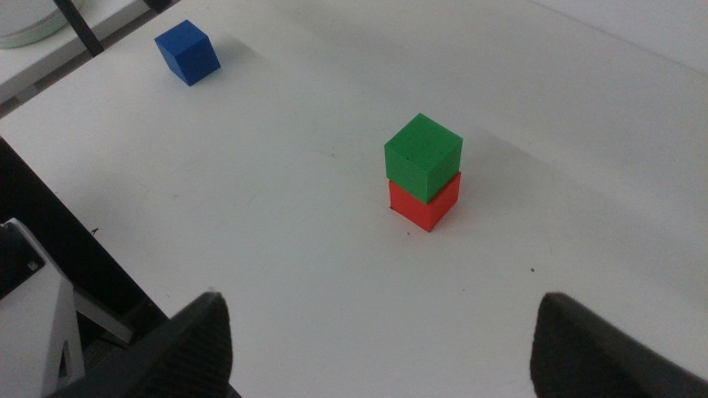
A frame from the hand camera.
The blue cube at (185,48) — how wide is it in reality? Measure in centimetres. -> 5.9 centimetres
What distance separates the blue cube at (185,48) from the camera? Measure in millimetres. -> 605 millimetres
